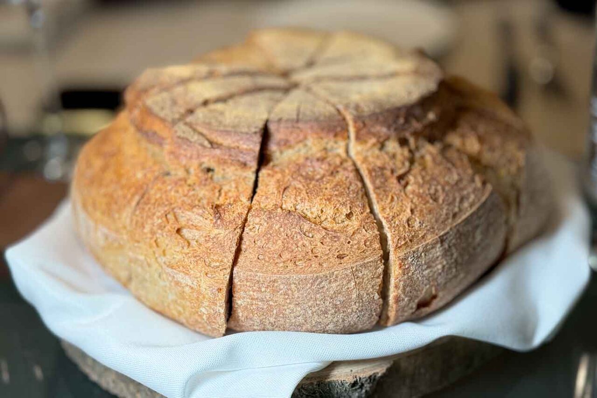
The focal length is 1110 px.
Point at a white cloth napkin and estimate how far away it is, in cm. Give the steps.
Pixel: (294, 355)
Opposite edges: (48, 325), (582, 288)
Span in pixels = sqrt((582 - 48)**2 + (325 - 288)**2) = 535 px
Actual span ~ 32.0 cm
Depth = focal length * actual span / span in pixels = 1110 * 32.0 / 535 = 66.4 cm
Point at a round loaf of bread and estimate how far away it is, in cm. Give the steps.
Pixel: (304, 186)
Opposite edges: (72, 197), (544, 176)
Span in pixels = sqrt((544 - 72)**2 + (197 - 176)**2) = 472 px
Actual span ~ 28.0 cm
Depth = focal length * actual span / span in pixels = 1110 * 28.0 / 472 = 65.8 cm
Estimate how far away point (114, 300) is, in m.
0.668
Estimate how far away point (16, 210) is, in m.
0.820
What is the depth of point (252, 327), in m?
0.637
